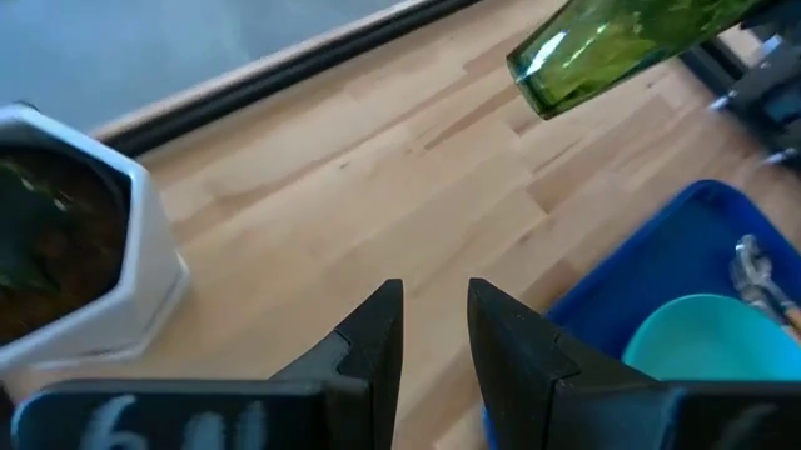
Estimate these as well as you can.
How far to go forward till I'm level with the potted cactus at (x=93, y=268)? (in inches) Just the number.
4.0
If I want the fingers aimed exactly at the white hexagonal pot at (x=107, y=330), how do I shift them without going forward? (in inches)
left by 7.3, down by 3.3
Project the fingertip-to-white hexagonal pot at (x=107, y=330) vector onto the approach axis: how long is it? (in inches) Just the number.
4.1
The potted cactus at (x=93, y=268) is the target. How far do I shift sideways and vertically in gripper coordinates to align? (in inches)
left by 7.1, down by 1.6
